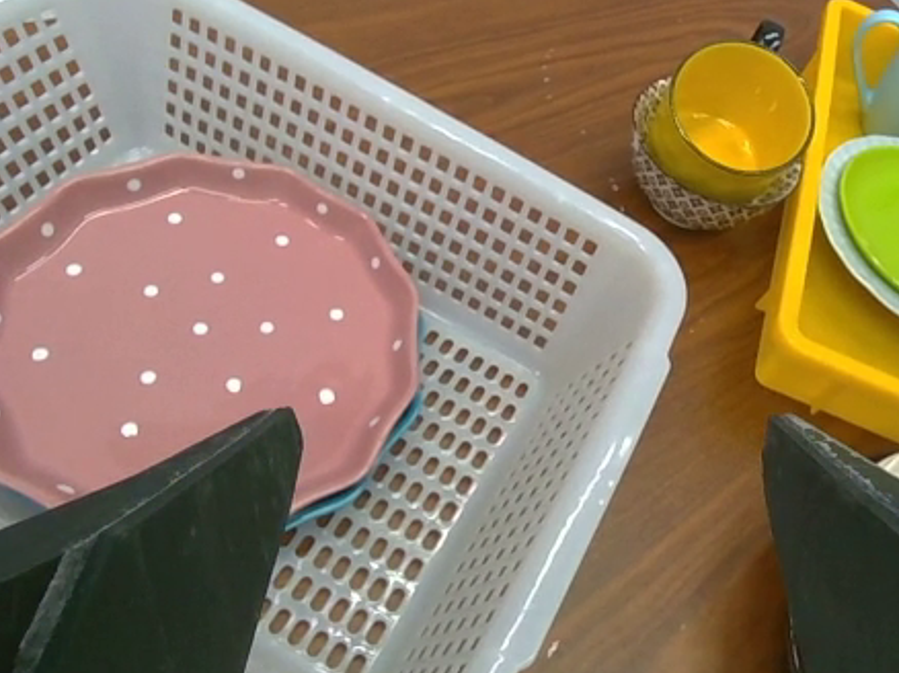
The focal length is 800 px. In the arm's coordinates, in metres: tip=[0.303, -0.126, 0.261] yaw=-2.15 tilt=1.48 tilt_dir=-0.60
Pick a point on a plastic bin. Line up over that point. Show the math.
Plastic bin: at (95, 58)
Going straight down, the gripper lands at: (420, 664)
Offset right in the picture ≈ -0.197 m
Offset up in the picture ≈ 0.274 m
Picture right, in the arm's axes = (cos(yaw), sin(yaw)) = (cos(-2.15), sin(-2.15)) = (-0.547, -0.837)
Picture up, in the arm's axes = (-sin(yaw), cos(yaw)) = (0.837, -0.547)
Move = offset right × picture right + offset up × picture up = -0.197 × (-0.547, -0.837) + 0.274 × (0.837, -0.547) = (0.337, 0.015) m
Target = tip + move = (0.303, -0.126) + (0.337, 0.015) = (0.640, -0.111) m
Length of the move = √(0.337² + 0.015²) = 0.337 m
Lined up already (within 0.02 m)? 0.337 ≥ 0.02, so no
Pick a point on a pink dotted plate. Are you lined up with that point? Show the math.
Pink dotted plate: at (173, 298)
Going straight down, the gripper lands at: (420, 664)
Offset right in the picture ≈ -0.130 m
Offset up in the picture ≈ 0.155 m
Picture right, in the arm's axes = (cos(yaw), sin(yaw)) = (cos(-2.15), sin(-2.15)) = (-0.547, -0.837)
Picture up, in the arm's axes = (-sin(yaw), cos(yaw)) = (0.837, -0.547)
Move = offset right × picture right + offset up × picture up = -0.130 × (-0.547, -0.837) + 0.155 × (0.837, -0.547) = (0.201, 0.024) m
Target = tip + move = (0.303, -0.126) + (0.201, 0.024) = (0.504, -0.102) m
Length of the move = √(0.201² + 0.024²) = 0.202 m
Lined up (within 0.02 m)? 0.202 ≥ 0.02, so no
